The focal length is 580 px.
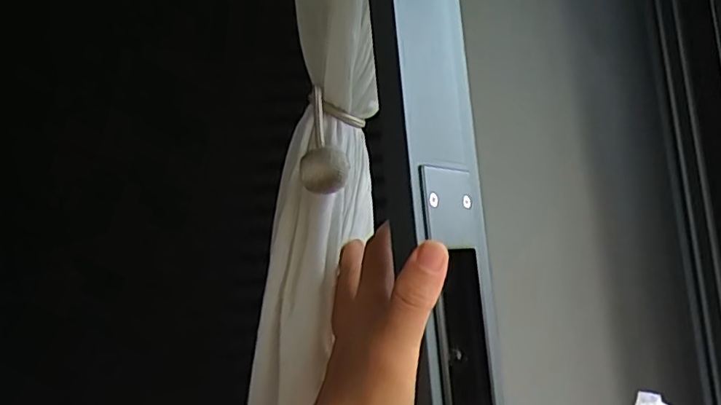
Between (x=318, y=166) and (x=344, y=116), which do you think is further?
(x=344, y=116)

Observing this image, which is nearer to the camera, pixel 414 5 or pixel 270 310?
pixel 414 5

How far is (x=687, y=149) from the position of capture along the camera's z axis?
27.96 inches

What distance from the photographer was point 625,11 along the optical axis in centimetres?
69.5

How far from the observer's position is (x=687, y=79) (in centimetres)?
71.8

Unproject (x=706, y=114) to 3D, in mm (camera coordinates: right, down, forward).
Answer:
(421, -107, 704)

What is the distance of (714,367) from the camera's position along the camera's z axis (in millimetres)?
673

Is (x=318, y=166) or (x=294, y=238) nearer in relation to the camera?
(x=318, y=166)

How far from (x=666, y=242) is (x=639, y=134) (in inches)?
5.31

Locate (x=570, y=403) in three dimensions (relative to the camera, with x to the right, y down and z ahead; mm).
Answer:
(285, 273, 786)

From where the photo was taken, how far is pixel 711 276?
686 millimetres

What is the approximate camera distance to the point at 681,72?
721 mm

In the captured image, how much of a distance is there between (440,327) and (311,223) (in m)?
0.14

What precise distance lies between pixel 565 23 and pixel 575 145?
15.8 centimetres

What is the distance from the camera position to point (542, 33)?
0.76m

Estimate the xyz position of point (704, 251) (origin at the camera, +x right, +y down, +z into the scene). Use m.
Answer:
(0.411, 0.059, 0.692)

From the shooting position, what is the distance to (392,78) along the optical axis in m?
0.29

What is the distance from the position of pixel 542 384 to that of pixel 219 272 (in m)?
0.46

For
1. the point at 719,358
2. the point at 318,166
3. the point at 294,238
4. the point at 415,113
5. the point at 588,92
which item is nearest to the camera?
the point at 415,113

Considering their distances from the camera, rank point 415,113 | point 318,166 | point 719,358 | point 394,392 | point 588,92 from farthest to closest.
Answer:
point 588,92, point 719,358, point 318,166, point 415,113, point 394,392

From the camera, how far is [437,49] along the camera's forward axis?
32.5cm

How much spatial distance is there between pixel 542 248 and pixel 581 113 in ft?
0.61

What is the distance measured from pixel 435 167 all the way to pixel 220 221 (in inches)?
18.39
